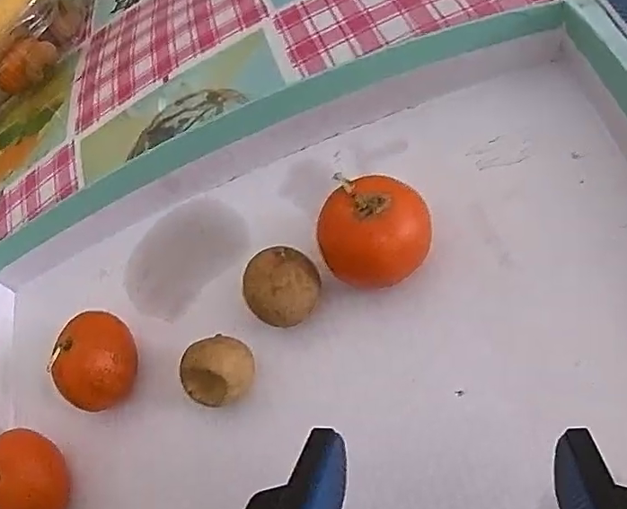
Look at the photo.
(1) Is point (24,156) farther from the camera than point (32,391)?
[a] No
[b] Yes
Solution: b
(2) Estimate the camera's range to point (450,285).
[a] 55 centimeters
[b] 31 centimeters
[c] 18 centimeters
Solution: c
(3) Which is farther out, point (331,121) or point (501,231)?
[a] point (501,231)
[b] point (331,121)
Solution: b
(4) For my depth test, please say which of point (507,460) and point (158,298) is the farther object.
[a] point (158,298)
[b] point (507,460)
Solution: a
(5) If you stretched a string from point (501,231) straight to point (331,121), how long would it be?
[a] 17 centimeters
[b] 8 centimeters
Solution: b
